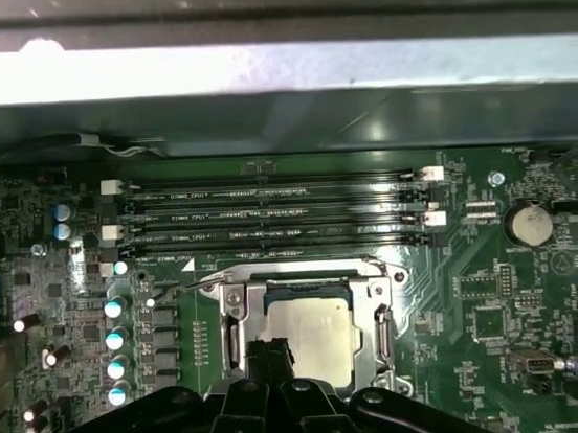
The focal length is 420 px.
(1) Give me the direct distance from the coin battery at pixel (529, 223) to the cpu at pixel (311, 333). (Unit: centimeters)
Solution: Approx. 12.0 centimeters.
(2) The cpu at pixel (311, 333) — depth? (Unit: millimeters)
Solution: Approx. 197 millimeters.
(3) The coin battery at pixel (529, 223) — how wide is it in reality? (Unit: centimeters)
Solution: Approx. 2.4 centimeters.
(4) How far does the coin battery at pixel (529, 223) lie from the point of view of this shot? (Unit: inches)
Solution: Approx. 8.0 inches.
